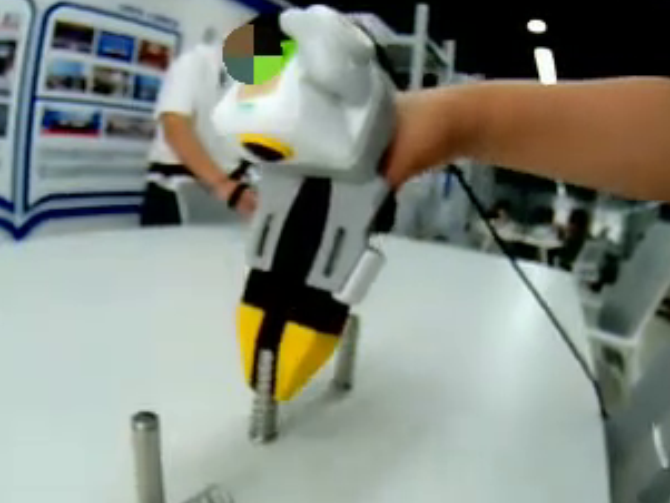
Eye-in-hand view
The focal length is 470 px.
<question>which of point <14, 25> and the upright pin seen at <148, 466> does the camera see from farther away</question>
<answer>point <14, 25></answer>
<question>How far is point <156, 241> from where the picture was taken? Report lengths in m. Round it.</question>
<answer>roughly 1.05 meters</answer>
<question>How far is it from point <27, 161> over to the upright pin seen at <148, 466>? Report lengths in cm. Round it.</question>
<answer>roughly 229 centimeters</answer>
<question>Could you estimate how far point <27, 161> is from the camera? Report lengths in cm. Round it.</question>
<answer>roughly 190 centimeters</answer>
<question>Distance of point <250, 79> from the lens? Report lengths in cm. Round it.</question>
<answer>roughly 21 centimeters</answer>
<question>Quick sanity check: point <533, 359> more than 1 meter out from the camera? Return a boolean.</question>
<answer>false</answer>
